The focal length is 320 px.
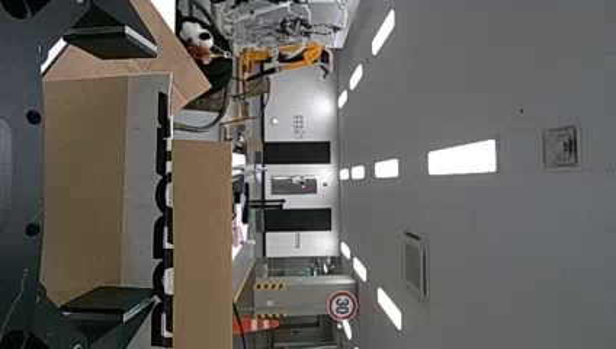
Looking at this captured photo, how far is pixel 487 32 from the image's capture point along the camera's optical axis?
267.7cm

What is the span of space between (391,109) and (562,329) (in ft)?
12.547

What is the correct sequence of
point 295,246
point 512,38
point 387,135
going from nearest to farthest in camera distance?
point 512,38 < point 387,135 < point 295,246

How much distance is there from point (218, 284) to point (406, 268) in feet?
15.232

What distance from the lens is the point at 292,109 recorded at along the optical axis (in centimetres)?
983.3

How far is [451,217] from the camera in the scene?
329.6cm

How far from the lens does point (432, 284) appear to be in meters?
3.737

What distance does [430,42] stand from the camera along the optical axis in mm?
3756

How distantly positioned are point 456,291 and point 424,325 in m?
1.068

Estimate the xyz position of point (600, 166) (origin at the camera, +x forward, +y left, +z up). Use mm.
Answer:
(1697, -1593, 37)

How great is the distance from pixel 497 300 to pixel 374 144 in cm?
401.3

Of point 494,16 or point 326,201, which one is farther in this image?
point 326,201

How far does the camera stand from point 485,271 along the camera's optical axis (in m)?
2.714

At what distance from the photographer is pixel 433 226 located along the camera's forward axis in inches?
145.68

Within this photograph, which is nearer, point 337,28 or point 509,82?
point 509,82

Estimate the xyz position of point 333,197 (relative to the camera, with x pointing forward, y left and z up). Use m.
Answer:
(9.978, -0.792, -0.751)

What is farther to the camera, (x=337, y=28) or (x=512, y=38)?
(x=337, y=28)

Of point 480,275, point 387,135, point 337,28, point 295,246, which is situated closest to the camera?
point 480,275

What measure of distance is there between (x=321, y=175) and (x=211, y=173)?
31.719ft

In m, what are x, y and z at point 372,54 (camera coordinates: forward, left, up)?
(6.252, -1.281, 2.371)

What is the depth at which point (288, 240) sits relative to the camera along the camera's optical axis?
9.830m

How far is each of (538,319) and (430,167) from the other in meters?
1.909

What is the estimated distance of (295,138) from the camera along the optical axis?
989.0cm
